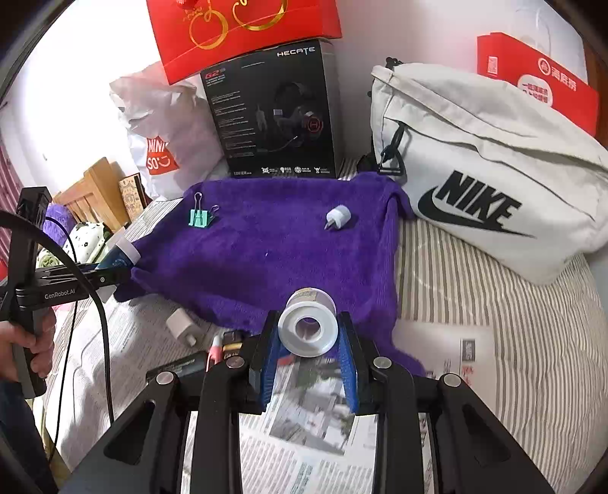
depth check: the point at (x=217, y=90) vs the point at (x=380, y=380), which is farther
point at (x=217, y=90)
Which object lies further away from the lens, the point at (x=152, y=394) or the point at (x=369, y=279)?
point at (x=369, y=279)
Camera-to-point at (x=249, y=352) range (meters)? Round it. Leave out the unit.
0.08
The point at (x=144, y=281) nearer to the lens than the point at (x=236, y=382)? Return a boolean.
false
